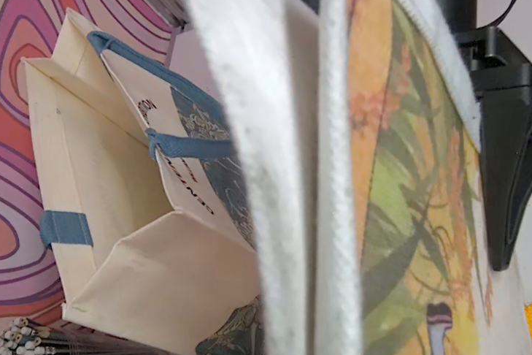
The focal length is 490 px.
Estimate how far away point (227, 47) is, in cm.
7.1
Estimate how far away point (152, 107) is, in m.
0.477
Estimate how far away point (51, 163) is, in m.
0.466
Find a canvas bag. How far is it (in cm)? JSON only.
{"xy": [148, 232], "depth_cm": 35.7}
